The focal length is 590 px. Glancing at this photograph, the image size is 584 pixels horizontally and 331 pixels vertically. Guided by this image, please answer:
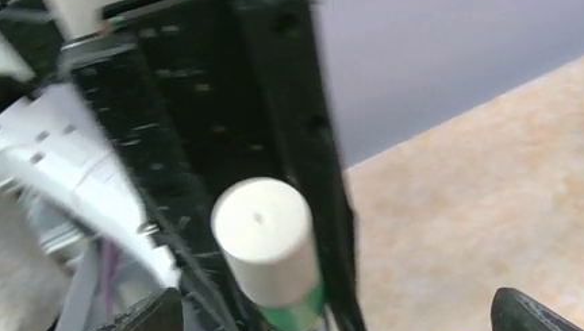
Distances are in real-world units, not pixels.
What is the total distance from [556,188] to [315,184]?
442mm

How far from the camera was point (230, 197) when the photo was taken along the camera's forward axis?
0.15 metres

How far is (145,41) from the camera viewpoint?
0.18m

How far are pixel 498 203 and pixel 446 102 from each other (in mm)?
238

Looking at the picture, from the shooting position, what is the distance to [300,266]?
5.78 inches

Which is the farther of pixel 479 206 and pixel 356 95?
pixel 356 95

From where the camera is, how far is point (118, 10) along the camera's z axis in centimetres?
18.5

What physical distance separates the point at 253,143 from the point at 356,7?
21.20 inches

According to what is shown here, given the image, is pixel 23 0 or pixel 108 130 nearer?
pixel 108 130

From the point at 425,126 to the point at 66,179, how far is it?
478 millimetres

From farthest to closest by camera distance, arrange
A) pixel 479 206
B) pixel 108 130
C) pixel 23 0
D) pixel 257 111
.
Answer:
pixel 479 206, pixel 23 0, pixel 257 111, pixel 108 130

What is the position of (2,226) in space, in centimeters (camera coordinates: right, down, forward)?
(-35.9, 7.8, 76.5)

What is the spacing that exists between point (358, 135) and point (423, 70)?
0.12 m

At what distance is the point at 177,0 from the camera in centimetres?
18.1

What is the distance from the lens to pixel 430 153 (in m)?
0.69

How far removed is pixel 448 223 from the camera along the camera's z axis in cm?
58.5

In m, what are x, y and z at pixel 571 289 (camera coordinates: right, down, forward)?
(0.232, 0.102, 0.456)

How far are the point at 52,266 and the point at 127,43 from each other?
0.69m

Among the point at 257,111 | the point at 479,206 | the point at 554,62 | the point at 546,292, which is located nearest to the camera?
the point at 257,111

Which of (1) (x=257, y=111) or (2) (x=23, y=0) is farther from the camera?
(2) (x=23, y=0)

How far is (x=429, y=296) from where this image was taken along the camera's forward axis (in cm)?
52.7

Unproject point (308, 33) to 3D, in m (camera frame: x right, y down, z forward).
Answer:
(0.006, -0.038, 0.176)

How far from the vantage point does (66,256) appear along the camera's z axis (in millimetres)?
857
